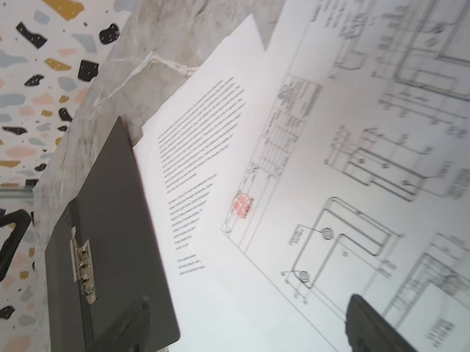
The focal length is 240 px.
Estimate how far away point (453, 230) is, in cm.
12.4
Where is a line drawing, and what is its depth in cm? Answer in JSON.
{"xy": [349, 246], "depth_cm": 15.5}
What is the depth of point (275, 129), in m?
0.20
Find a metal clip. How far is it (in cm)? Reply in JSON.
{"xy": [81, 255], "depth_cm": 42.6}
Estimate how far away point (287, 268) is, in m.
0.18
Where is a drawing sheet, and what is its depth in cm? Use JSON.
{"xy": [405, 189], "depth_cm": 13.8}
